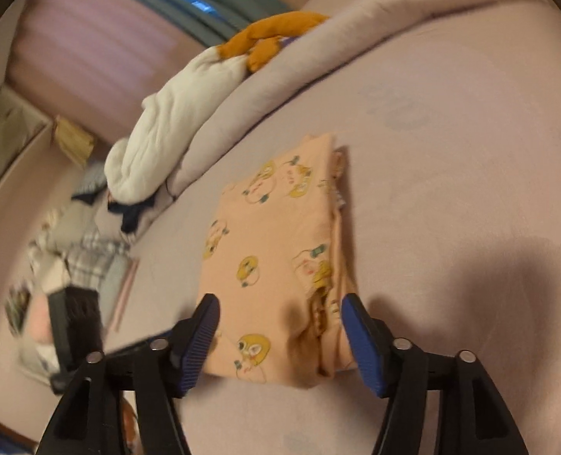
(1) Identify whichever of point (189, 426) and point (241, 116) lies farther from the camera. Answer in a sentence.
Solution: It's point (241, 116).
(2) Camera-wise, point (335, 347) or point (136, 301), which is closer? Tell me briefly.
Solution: Closer: point (335, 347)
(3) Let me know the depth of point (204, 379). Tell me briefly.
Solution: Roughly 0.214 meters.
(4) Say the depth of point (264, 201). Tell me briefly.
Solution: Estimated at 0.240 meters.
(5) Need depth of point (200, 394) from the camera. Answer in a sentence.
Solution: Its depth is about 0.207 meters.
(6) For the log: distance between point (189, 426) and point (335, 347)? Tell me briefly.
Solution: approx 0.218 meters
